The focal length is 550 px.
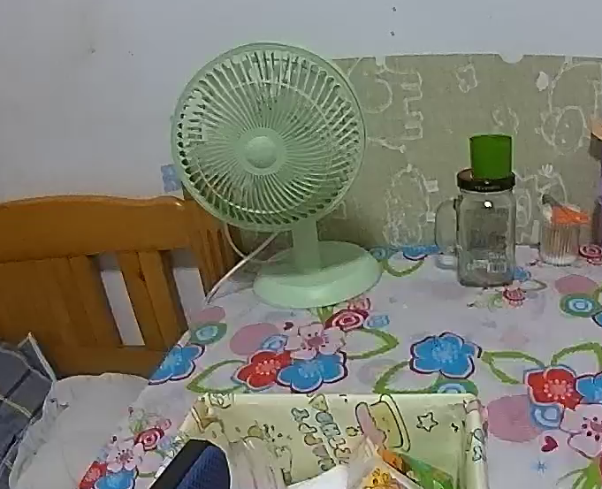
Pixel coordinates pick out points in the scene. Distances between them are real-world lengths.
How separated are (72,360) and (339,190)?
74.9 cm

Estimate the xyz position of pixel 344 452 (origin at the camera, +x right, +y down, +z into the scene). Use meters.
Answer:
(0.026, 0.144, 0.360)

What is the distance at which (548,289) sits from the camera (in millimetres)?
628

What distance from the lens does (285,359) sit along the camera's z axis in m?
0.581

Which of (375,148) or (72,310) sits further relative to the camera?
(72,310)

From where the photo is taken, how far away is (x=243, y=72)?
0.552 metres

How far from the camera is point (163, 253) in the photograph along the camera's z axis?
910 millimetres

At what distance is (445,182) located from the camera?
30.34 inches

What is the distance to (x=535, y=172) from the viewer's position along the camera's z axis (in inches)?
28.66

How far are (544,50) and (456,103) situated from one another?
0.145m

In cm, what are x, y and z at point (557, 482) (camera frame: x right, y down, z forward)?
(18.8, 18.2, 35.2)

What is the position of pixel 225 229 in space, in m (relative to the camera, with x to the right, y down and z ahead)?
(-0.117, -0.024, 0.837)

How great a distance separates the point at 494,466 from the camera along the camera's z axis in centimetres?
38.5

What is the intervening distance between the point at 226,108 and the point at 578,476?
1.588 ft

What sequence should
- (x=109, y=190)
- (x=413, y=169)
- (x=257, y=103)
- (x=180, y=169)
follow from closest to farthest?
(x=257, y=103) < (x=180, y=169) < (x=413, y=169) < (x=109, y=190)

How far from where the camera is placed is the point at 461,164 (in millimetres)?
755

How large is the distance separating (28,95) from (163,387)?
25.27 inches

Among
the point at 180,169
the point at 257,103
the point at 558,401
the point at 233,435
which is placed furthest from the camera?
the point at 180,169

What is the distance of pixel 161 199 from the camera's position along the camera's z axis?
0.861m

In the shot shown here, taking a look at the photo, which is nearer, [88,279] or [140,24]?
[140,24]

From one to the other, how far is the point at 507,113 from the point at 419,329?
0.340 metres

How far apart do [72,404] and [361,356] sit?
1.478ft
